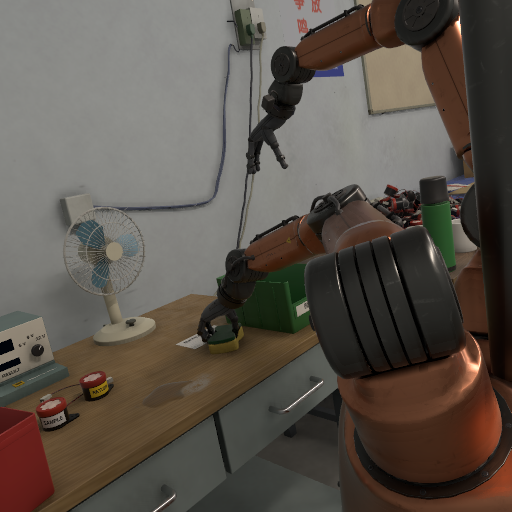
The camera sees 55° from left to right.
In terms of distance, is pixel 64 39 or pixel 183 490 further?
pixel 64 39

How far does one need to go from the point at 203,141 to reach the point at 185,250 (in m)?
0.407

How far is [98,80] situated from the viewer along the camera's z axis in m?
1.486

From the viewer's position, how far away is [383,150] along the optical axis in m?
2.706

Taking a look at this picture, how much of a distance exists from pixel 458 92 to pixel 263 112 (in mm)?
1402

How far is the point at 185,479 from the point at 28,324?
52.8 cm

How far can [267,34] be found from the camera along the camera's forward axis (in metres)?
2.022

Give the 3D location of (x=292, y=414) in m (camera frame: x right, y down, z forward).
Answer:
(0.079, 0.341, 1.051)

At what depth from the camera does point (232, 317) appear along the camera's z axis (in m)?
1.076

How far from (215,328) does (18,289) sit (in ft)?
1.912

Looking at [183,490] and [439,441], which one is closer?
[439,441]

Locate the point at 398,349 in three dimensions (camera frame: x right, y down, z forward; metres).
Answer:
(0.110, 0.072, 0.378)

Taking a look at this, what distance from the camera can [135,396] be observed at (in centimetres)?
95.1

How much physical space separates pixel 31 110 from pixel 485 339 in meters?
1.273

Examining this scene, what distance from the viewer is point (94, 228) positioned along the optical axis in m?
1.261

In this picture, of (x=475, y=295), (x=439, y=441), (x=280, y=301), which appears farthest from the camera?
(x=280, y=301)

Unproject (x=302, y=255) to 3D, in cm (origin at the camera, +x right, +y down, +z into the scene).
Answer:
(7.9, -0.1, 83.3)

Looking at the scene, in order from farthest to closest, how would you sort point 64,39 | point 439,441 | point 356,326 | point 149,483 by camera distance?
point 64,39
point 149,483
point 439,441
point 356,326

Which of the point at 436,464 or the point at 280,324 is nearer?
the point at 436,464

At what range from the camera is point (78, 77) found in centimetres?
144.0

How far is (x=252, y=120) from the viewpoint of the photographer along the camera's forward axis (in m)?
1.965

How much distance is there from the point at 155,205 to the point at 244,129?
1.742 ft

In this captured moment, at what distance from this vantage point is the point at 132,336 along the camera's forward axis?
1.273 metres
